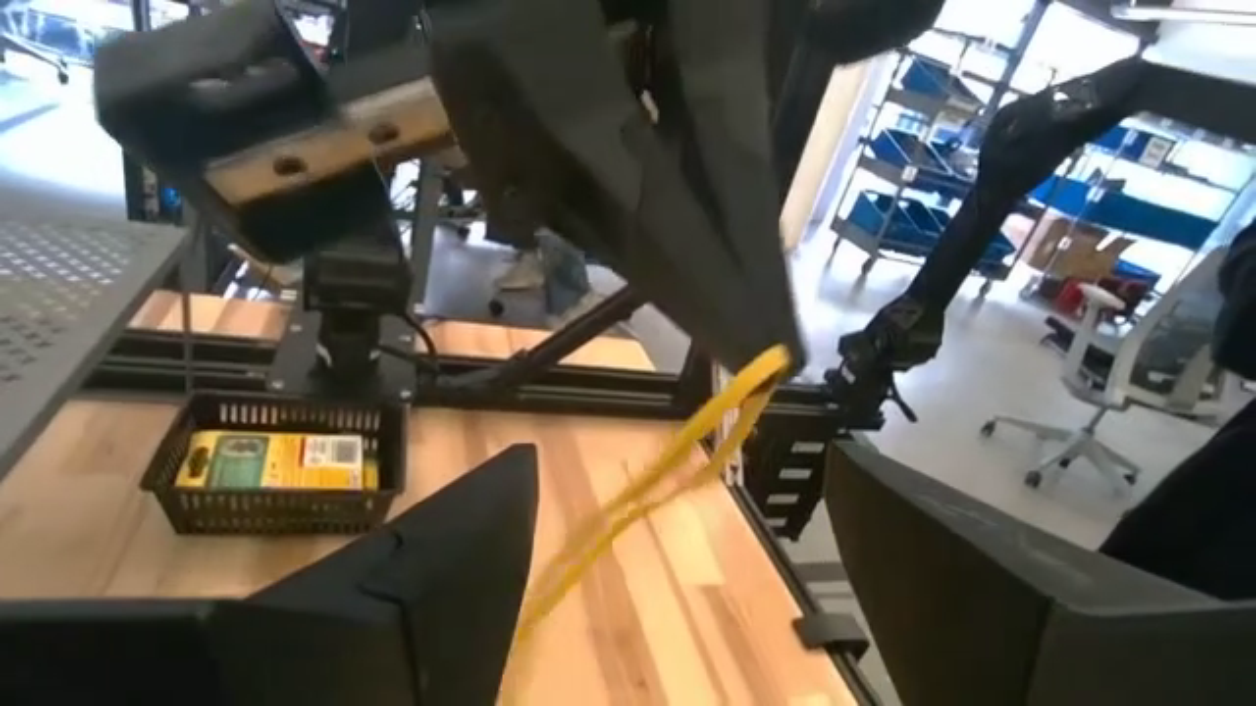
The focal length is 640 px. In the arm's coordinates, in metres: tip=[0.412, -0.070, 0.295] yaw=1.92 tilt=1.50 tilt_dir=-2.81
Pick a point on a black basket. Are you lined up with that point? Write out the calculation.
Black basket: at (265, 514)
Where the gripper would land, going straight down: below the picture
Gap right in the picture ≈ -0.204 m
Gap up in the picture ≈ 0.255 m
Picture right, in the arm's axes = (cos(yaw), sin(yaw)) = (cos(1.92), sin(1.92)) = (-0.342, 0.940)
Picture up, in the arm's axes = (-sin(yaw), cos(yaw)) = (-0.940, -0.342)
Move = gap right × picture right + gap up × picture up = -0.204 × (-0.342, 0.940) + 0.255 × (-0.940, -0.342) = (-0.170, -0.279) m
New position = tip + move = (0.412, -0.070) + (-0.170, -0.279) = (0.242, -0.349) m
Distance to move = √((-0.170)² + (-0.279)²) = 0.327 m
Lined up (within 0.02 m)? 0.327 ≥ 0.02, so no
